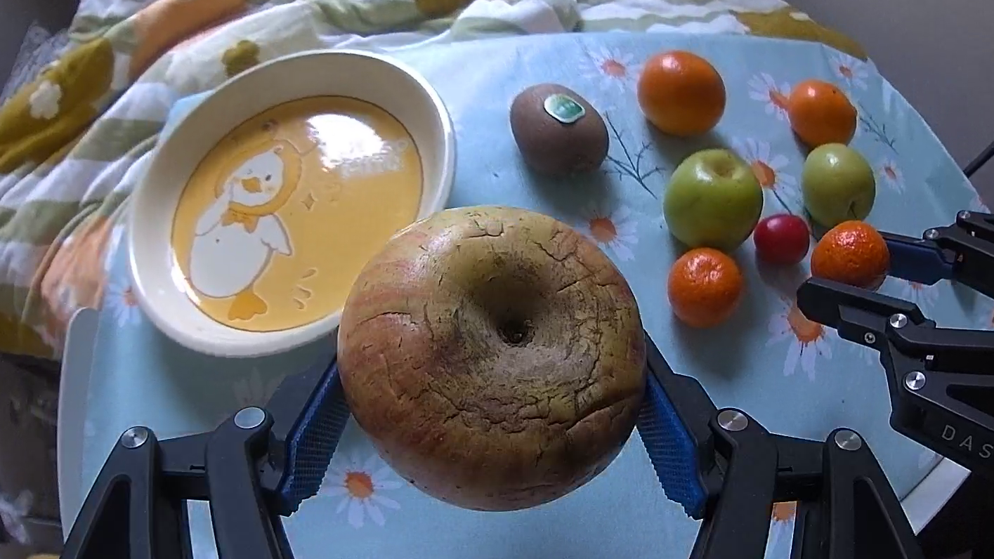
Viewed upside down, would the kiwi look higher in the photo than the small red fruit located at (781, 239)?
no
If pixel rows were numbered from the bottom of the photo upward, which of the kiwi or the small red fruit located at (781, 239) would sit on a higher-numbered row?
the kiwi
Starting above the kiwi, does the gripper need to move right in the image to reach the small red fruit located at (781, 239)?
yes
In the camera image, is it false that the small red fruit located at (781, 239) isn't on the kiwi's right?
yes
